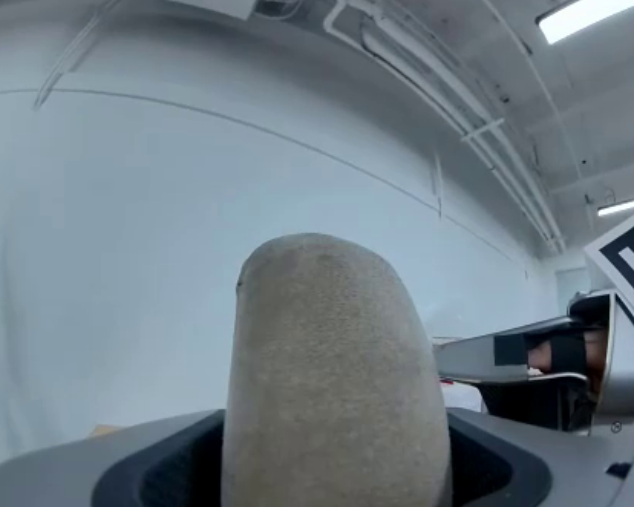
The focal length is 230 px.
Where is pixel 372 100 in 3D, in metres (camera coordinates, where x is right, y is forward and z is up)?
(0.462, 1.898, 1.366)

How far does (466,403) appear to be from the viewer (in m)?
1.086

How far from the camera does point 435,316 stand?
1.405 metres

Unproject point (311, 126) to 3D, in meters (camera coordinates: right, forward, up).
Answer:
(-0.041, 1.444, 0.814)

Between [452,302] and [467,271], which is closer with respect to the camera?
[452,302]

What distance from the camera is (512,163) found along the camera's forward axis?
204.2 centimetres

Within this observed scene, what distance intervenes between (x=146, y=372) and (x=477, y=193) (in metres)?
3.410

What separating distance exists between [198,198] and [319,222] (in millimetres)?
608

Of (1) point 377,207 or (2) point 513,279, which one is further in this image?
(2) point 513,279

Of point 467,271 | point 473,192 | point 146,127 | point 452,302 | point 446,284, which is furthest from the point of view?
point 473,192

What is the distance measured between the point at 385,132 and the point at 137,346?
2138 millimetres

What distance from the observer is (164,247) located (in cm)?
88.9

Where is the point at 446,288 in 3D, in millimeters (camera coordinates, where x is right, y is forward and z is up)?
(1047, 1705, -260)

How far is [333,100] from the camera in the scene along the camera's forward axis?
1.629m

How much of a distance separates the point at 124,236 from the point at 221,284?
1.479 feet

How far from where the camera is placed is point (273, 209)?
45.67 inches

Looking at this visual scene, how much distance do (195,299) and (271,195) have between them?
615 millimetres

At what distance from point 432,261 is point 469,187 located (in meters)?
1.437

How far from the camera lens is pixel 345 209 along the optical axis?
1383 millimetres

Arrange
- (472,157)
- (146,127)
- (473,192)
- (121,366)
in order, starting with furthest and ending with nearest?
(472,157)
(473,192)
(146,127)
(121,366)

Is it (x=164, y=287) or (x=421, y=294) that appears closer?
(x=164, y=287)

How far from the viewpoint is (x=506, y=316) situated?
2.281 metres

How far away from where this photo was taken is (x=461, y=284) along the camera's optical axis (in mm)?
1848
